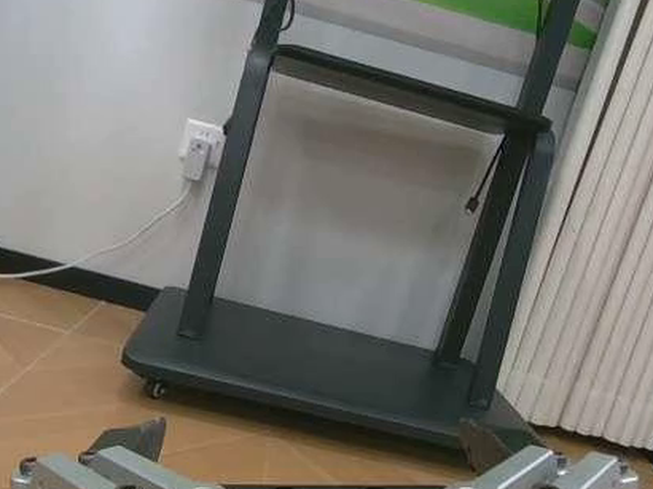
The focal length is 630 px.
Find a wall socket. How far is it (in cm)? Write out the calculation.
Location: (201, 147)
Endpoints: (193, 178), (207, 123)
Apparent span = √((207 − 193)² + (178 − 123)²) = 57 px
Actual span ≈ 12.2 cm
Depth = focal length × actual span / apparent span = 630 × 12.2 / 57 = 134.8 cm
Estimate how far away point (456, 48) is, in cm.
126.7
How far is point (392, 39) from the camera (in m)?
1.265
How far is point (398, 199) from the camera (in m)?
1.336
